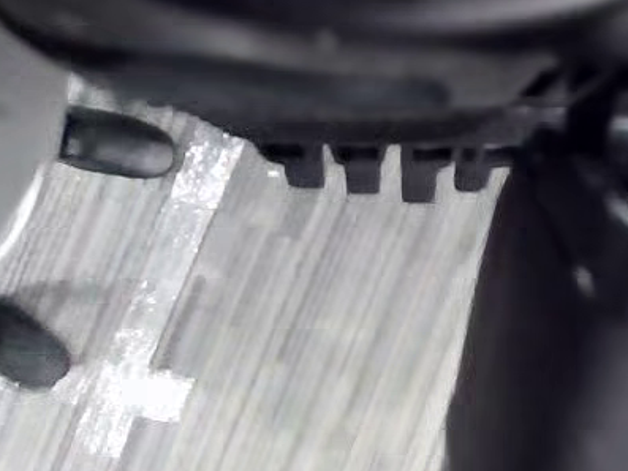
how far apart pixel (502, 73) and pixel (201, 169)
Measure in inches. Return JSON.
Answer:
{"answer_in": 23.7}
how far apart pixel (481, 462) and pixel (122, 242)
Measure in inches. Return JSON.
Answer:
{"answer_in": 24.4}
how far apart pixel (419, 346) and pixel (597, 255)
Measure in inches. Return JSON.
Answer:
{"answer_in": 28.5}
